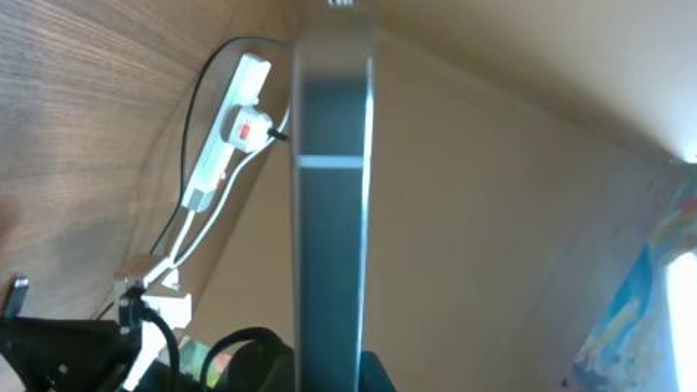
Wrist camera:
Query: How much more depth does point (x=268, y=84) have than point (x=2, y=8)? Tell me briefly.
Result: About 20.3 inches.
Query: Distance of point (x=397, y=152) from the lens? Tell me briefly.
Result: Approximately 38.9 inches.
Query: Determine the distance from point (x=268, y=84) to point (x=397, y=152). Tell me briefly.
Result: Roughly 13.9 inches in a straight line.
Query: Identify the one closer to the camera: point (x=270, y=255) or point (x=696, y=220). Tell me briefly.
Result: Going with point (x=270, y=255).
